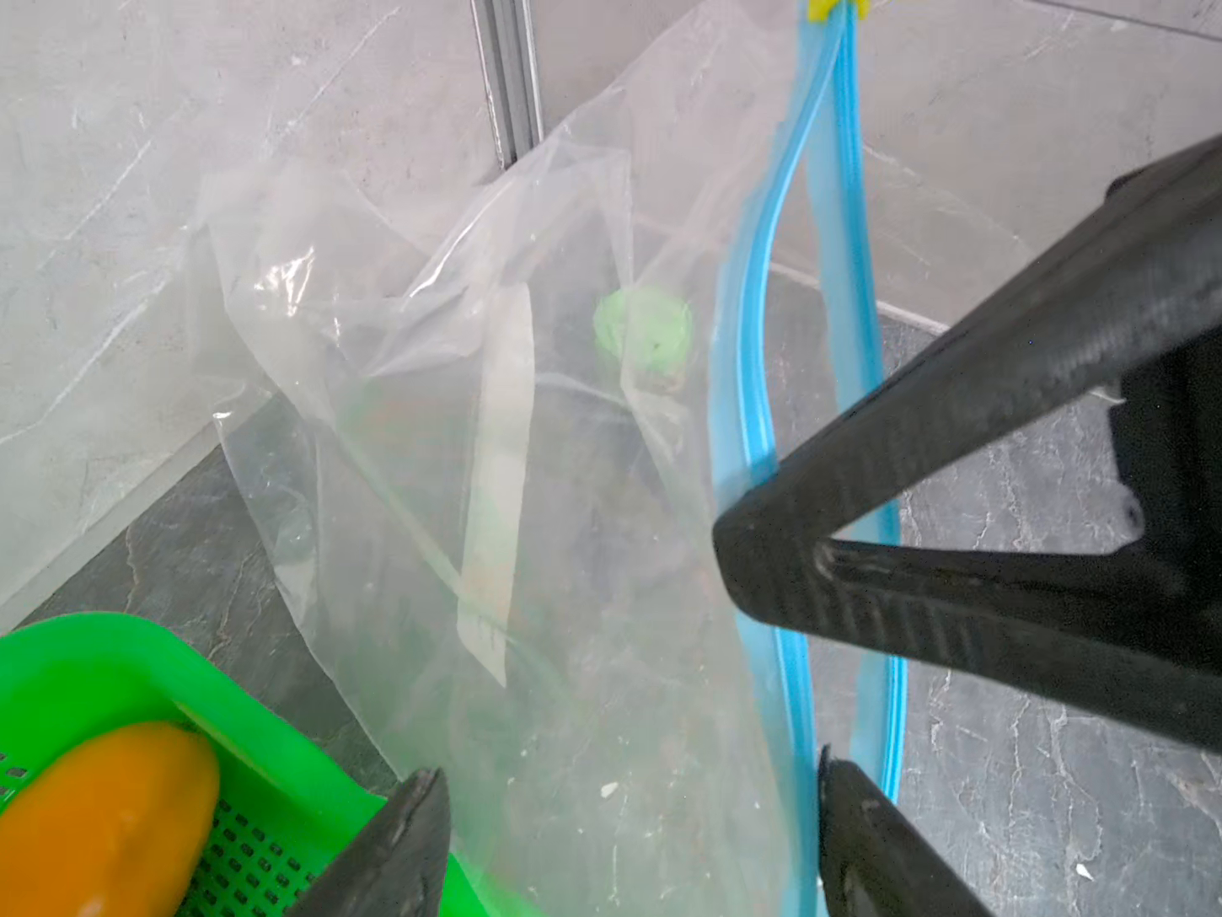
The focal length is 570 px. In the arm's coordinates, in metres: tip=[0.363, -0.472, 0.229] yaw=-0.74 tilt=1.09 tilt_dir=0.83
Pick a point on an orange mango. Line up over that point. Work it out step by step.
Orange mango: pixel (59, 876)
Going straight down, the gripper lands at: (636, 873)
Offset right in the picture ≈ -0.210 m
Offset up in the picture ≈ -0.003 m
Picture right, in the arm's axes = (cos(yaw), sin(yaw)) = (cos(-0.74), sin(-0.74)) = (0.738, -0.674)
Picture up, in the arm's axes = (-sin(yaw), cos(yaw)) = (0.674, 0.738)
Move = offset right × picture right + offset up × picture up = -0.210 × (0.738, -0.674) + (-0.003) × (0.674, 0.738) = (-0.157, 0.139) m
New position = tip + move = (0.363, -0.472) + (-0.157, 0.139) = (0.206, -0.333) m
Length of the move = √((-0.157)² + 0.139²) = 0.210 m
Lined up before the move (within 0.02 m)? 0.210 ≥ 0.02, so no
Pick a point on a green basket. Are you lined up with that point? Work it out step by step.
Green basket: pixel (66, 635)
Going straight down, the gripper lands at: (636, 873)
Offset right in the picture ≈ -0.223 m
Offset up in the picture ≈ 0.070 m
Picture right, in the arm's axes = (cos(yaw), sin(yaw)) = (cos(-0.74), sin(-0.74)) = (0.738, -0.674)
Picture up, in the arm's axes = (-sin(yaw), cos(yaw)) = (0.674, 0.738)
Move = offset right × picture right + offset up × picture up = -0.223 × (0.738, -0.674) + 0.070 × (0.674, 0.738) = (-0.117, 0.202) m
New position = tip + move = (0.363, -0.472) + (-0.117, 0.202) = (0.246, -0.270) m
Length of the move = √((-0.117)² + 0.202²) = 0.233 m
Lined up (within 0.02 m)? 0.233 ≥ 0.02, so no
